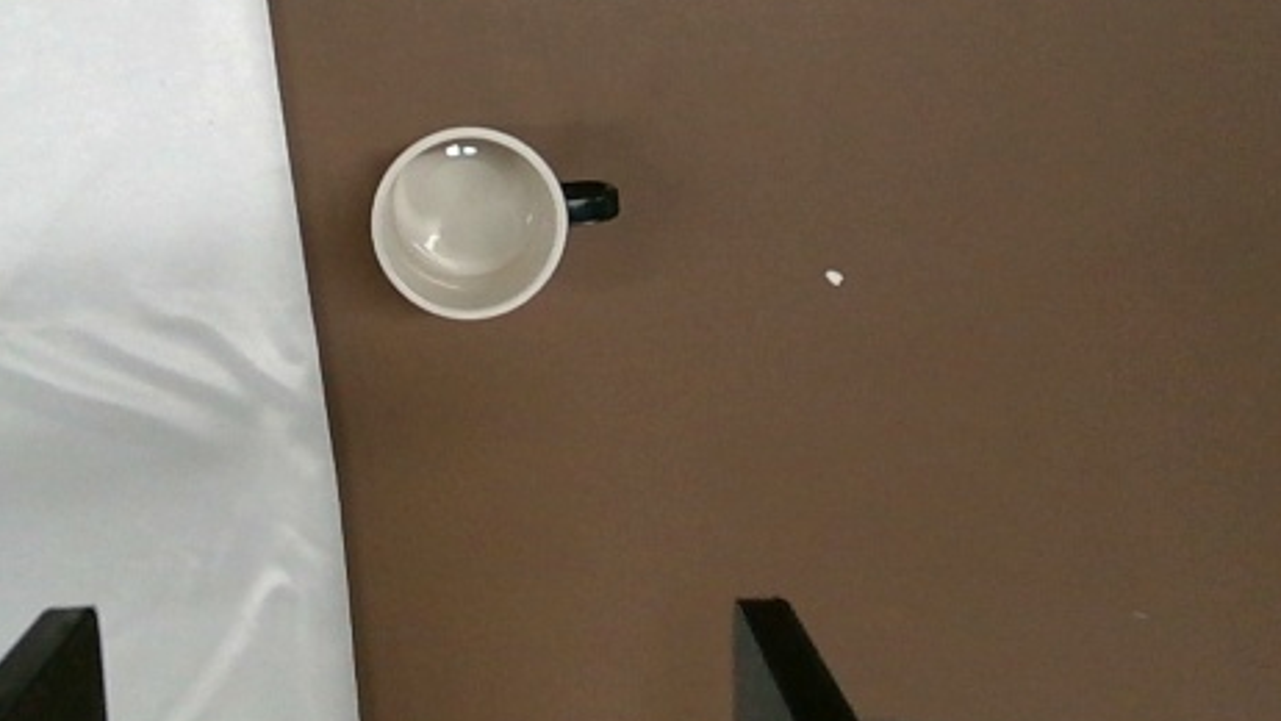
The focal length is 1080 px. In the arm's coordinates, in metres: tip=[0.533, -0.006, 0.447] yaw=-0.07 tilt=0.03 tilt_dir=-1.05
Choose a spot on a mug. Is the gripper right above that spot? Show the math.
Mug: pixel (472, 223)
Going straight down, the gripper lands at: (452, 225)
Gap right in the image ≈ 0.011 m
Gap up in the image ≈ 0.001 m
Image right, in the arm's axes = (cos(yaw), sin(yaw)) = (cos(-0.07), sin(-0.07)) = (0.998, -0.070)
Image up, in the arm's axes = (-sin(yaw), cos(yaw)) = (0.070, 0.998)
Move = gap right × image right + gap up × image up = 0.011 × (0.998, -0.070) + 0.001 × (0.070, 0.998) = (0.011, 0.000) m
Target = tip + move = (0.533, -0.006) + (0.011, 0.000) = (0.544, -0.006) m
Distance to move = √(0.011² + 0.000²) = 0.011 m
Lined up (within 0.02 m)? 0.011 < 0.02, so yes
